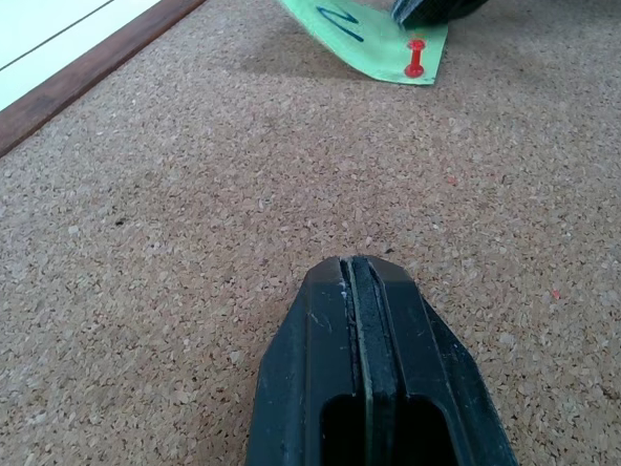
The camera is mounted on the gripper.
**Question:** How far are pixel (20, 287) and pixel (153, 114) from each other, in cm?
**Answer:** 7.5 cm

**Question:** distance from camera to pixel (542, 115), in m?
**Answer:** 0.148 m

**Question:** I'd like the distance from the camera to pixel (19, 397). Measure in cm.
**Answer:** 9.1 cm

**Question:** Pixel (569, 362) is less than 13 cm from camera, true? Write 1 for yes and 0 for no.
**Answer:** 1

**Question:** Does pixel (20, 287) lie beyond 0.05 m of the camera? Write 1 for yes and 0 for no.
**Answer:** 1

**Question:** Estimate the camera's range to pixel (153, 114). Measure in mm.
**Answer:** 152 mm

